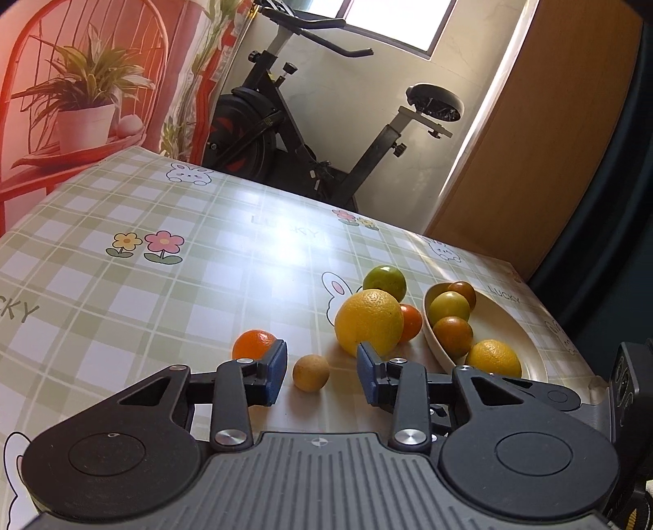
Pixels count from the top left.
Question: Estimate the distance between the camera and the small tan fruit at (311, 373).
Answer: roughly 7.6 in

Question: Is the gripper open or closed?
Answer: It is open.

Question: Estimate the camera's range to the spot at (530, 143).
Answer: roughly 20.7 in

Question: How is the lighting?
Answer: The scene is lit by daylight from a window, with some bright glare on the tablecloth.

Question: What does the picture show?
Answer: A black gripper faces several round fruits and a white bowl of fruit on a checked tablecloth, with an exercise bike in the background.

